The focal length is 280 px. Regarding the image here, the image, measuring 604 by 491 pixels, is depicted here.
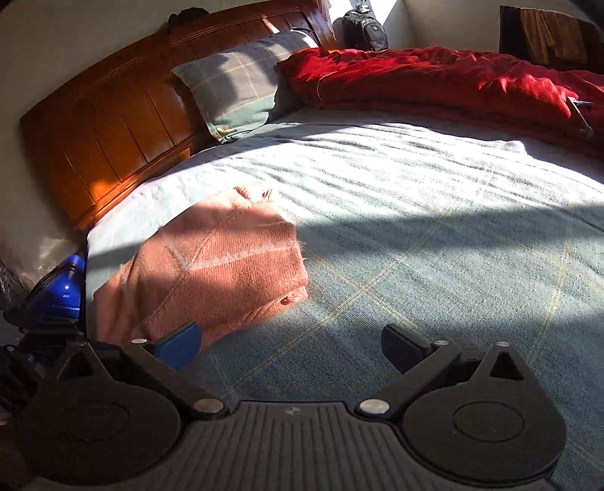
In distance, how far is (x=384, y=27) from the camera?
57.50 inches

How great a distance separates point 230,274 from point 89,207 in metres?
0.913

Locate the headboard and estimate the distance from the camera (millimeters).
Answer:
(113, 125), 790 millimeters

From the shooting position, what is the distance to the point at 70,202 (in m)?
0.773

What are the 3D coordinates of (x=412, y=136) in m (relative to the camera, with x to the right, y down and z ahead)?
(0.238, -0.246, 0.488)

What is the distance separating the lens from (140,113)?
32.85 inches

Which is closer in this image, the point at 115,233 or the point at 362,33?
the point at 115,233

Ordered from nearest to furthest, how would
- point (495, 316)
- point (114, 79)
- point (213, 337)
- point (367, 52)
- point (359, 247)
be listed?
1. point (495, 316)
2. point (213, 337)
3. point (359, 247)
4. point (114, 79)
5. point (367, 52)

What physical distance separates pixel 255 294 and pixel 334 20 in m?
1.773

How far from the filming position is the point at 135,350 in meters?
0.084

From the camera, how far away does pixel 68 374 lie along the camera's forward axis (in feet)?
0.199

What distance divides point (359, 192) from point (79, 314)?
0.798 m

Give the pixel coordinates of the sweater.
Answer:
(211, 272)

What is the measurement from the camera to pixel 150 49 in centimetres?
76.0

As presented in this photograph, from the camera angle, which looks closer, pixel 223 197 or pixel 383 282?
pixel 383 282

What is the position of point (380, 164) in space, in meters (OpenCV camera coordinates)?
(0.146, -0.159, 0.435)

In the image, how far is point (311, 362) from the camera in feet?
0.715

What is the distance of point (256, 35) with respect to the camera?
959 millimetres

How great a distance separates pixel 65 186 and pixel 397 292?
1.085 meters
